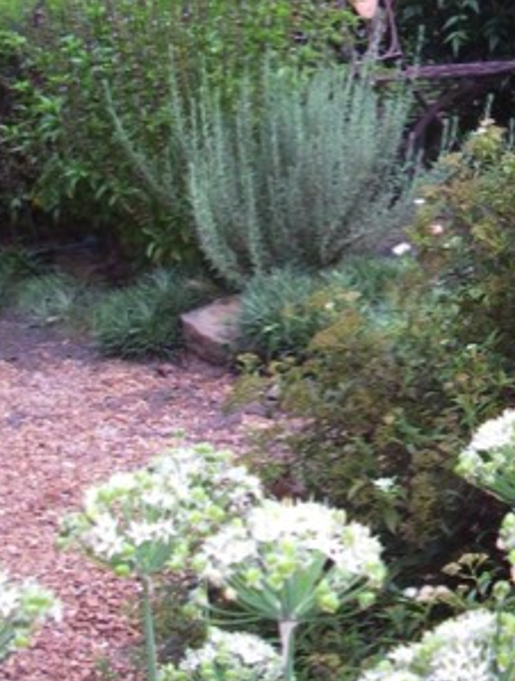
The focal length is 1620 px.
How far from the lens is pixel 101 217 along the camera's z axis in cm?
674

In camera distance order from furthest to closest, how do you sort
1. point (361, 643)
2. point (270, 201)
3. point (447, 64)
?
point (447, 64), point (270, 201), point (361, 643)

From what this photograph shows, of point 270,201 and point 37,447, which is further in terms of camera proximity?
point 270,201

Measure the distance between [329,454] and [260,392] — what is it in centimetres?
23

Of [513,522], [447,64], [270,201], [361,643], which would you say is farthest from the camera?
[447,64]

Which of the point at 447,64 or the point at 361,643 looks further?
the point at 447,64

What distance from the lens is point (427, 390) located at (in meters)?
3.00

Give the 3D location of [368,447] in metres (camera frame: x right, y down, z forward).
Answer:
(0.20, 0.19, 2.91)

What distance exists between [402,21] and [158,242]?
300 cm

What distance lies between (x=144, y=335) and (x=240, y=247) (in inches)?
19.8

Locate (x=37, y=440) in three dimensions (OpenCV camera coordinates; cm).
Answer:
(-67, 31, 500)

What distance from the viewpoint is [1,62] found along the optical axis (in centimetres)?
733

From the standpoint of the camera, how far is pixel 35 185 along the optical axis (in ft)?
23.0

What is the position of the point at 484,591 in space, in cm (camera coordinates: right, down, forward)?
(33, 37, 237)

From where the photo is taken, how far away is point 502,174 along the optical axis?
124 inches

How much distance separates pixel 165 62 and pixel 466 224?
339cm

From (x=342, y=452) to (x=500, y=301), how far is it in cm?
41

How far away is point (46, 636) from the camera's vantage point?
366 cm

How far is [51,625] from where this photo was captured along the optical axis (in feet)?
12.2

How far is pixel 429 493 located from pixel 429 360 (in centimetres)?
47

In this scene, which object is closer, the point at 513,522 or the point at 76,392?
the point at 513,522

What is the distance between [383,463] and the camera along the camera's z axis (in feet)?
9.51

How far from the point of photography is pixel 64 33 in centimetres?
670
